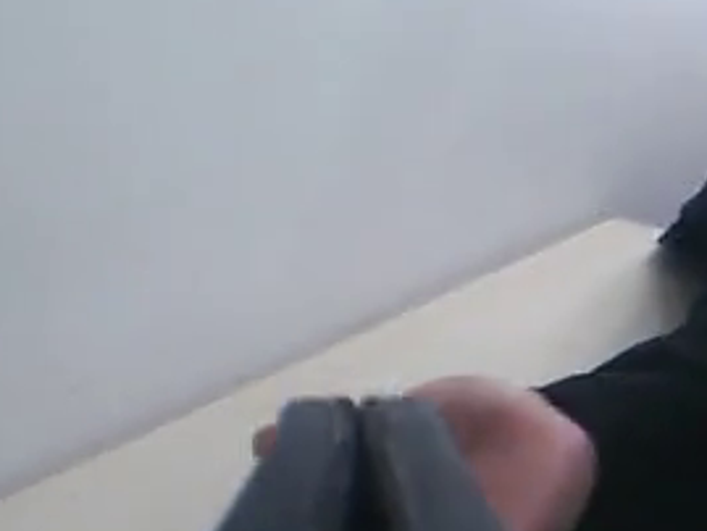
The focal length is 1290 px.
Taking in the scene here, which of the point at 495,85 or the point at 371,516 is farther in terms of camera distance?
the point at 495,85

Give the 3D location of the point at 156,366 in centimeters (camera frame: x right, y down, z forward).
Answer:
(-12.5, 6.4, 83.1)

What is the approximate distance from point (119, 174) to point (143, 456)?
174 mm

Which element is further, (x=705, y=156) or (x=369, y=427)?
(x=705, y=156)

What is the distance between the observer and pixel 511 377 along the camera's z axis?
0.88 m

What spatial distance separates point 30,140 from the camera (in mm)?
714

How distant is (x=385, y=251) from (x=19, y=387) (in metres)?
0.30

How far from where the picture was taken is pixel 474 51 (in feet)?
3.11

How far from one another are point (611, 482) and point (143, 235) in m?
0.36

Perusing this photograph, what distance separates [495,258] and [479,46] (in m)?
0.19

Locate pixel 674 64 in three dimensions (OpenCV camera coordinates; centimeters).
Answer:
(28.5, -17.9, 114.1)

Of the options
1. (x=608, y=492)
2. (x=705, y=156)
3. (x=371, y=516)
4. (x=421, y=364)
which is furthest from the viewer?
(x=705, y=156)

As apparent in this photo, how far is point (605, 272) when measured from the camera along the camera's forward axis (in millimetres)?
1033

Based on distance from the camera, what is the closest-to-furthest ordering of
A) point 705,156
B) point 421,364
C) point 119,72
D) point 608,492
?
point 608,492, point 119,72, point 421,364, point 705,156

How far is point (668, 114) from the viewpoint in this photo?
1162 mm

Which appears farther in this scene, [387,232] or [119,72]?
[387,232]

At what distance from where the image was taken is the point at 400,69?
2.951 feet

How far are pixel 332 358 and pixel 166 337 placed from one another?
0.14 m

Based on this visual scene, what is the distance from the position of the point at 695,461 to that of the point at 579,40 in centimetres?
52.8

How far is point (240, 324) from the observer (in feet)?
2.86

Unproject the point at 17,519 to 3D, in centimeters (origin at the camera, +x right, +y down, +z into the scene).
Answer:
(-18.9, 14.1, 74.7)

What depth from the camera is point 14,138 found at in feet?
2.32

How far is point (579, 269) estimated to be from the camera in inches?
41.00
